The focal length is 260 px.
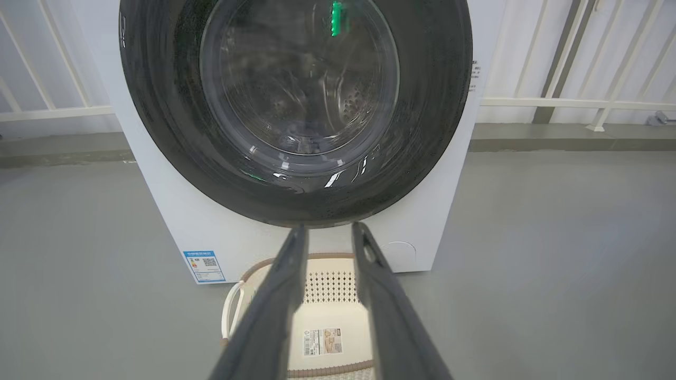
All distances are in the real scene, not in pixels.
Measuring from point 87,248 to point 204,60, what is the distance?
0.763 metres

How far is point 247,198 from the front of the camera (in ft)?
1.420

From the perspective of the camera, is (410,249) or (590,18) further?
(590,18)

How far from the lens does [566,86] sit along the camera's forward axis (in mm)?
1135

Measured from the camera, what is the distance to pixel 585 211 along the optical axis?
0.824 m

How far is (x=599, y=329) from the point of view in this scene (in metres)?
0.499

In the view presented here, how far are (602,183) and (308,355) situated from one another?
1246 mm

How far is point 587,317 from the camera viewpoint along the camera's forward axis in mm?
522

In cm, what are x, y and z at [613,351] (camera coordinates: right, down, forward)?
(54.7, 33.0, 46.0)

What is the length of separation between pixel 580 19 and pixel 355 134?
1.235 m

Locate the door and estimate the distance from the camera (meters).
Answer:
(159,105), 0.332 meters

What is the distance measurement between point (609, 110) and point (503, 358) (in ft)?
4.399

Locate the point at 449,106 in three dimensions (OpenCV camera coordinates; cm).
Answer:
(15.8, -10.7, 35.3)

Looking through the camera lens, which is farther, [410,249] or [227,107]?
[410,249]

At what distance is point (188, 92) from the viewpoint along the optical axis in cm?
35.5

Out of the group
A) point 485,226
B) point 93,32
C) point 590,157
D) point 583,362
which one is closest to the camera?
point 93,32

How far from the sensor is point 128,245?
0.742 m

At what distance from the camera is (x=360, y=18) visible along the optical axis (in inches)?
13.30
